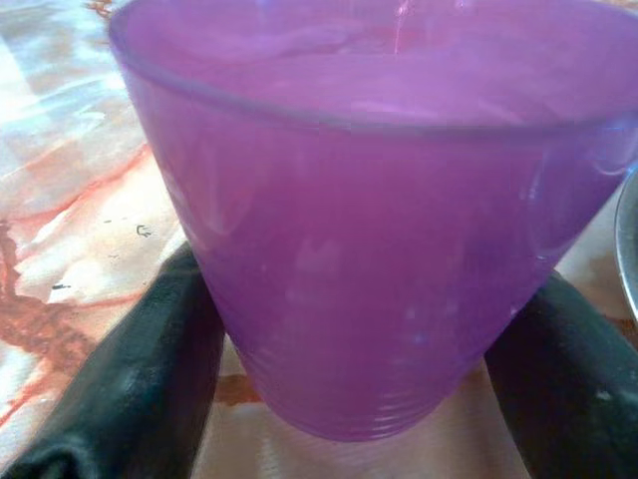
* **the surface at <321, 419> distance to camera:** 79 millimetres
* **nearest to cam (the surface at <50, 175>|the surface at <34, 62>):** the surface at <50, 175>
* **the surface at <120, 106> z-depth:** 220 millimetres
